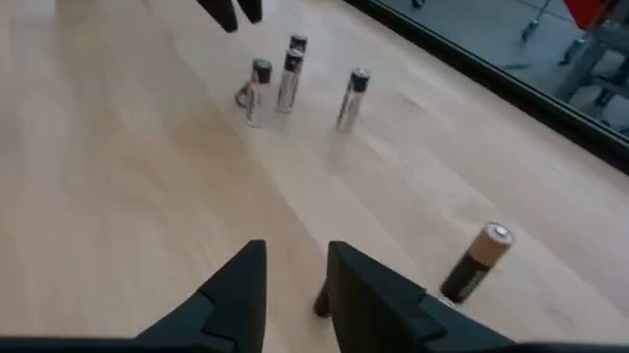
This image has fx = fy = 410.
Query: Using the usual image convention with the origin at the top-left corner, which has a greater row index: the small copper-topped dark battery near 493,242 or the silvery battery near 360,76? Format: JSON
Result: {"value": "the small copper-topped dark battery"}
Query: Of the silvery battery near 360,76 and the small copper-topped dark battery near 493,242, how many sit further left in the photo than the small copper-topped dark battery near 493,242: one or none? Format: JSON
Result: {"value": "one"}
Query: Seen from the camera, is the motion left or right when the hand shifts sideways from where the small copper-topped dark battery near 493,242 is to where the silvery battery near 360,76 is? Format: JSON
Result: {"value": "left"}
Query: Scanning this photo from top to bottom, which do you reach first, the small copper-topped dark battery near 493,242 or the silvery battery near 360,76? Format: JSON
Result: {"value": "the silvery battery"}
